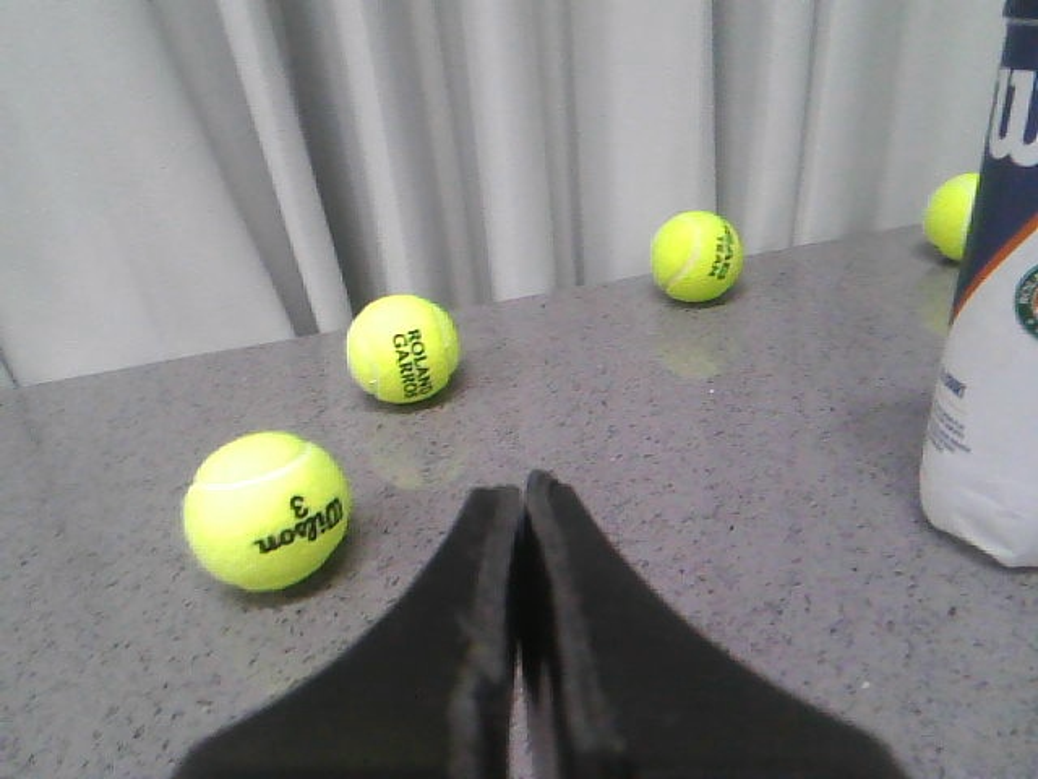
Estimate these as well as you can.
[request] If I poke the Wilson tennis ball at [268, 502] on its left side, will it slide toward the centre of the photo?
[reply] yes
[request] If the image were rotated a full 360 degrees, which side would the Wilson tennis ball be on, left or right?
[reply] left
